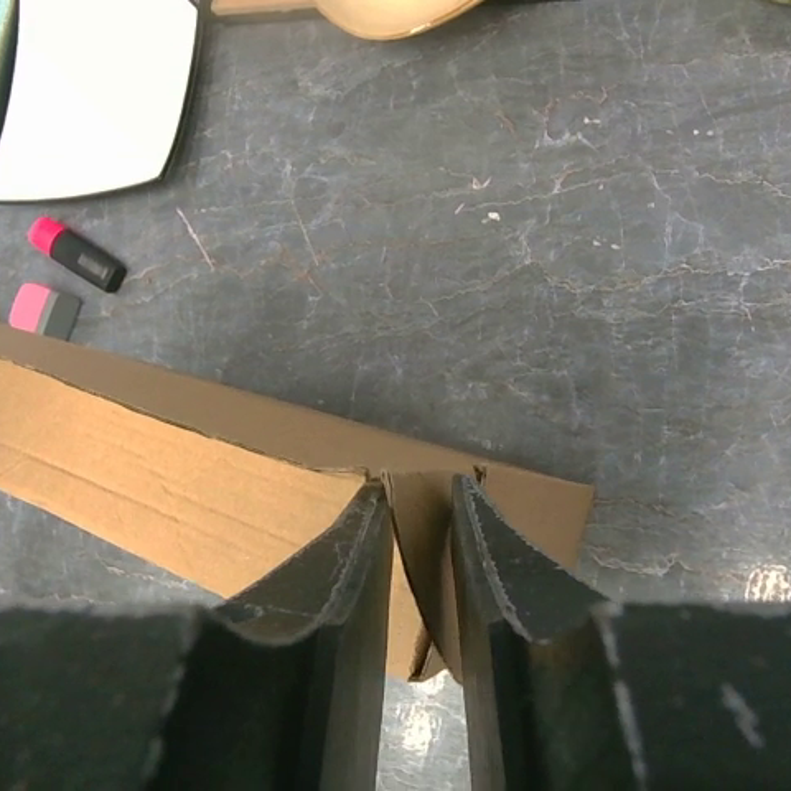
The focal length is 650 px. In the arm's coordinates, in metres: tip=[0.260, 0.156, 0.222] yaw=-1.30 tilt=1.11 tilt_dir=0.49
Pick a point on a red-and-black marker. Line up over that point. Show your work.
Red-and-black marker: at (98, 267)
Spot straight below the gripper: (422, 487)
Offset right in the image ≈ -0.354 m
Offset up in the image ≈ 0.189 m
Image right, in the arm's axes = (cos(yaw), sin(yaw)) = (cos(-1.30), sin(-1.30)) = (0.267, -0.964)
Image up, in the arm's axes = (-sin(yaw), cos(yaw)) = (0.964, 0.267)
Move = offset right * image right + offset up * image up = -0.354 * (0.267, -0.964) + 0.189 * (0.964, 0.267) = (0.088, 0.392) m
Goal = tip + move = (0.260, 0.156) + (0.088, 0.392) = (0.348, 0.548) m
Length of the move = sqrt(0.088^2 + 0.392^2) = 0.402 m
Already lined up (within 0.02 m)? 0.402 >= 0.02, so no
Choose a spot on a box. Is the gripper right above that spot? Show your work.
Box: at (211, 478)
Spot straight below the gripper: (422, 487)
Offset right in the image ≈ -0.087 m
Offset up in the image ≈ 0.008 m
Image right, in the arm's axes = (cos(yaw), sin(yaw)) = (cos(-1.30), sin(-1.30)) = (0.267, -0.964)
Image up, in the arm's axes = (-sin(yaw), cos(yaw)) = (0.964, 0.267)
Move = offset right * image right + offset up * image up = -0.087 * (0.267, -0.964) + 0.008 * (0.964, 0.267) = (-0.016, 0.086) m
Goal = tip + move = (0.260, 0.156) + (-0.016, 0.086) = (0.244, 0.242) m
Length of the move = sqrt((-0.016)^2 + 0.086^2) = 0.087 m
Lined up (within 0.02 m)? 0.087 >= 0.02, so no
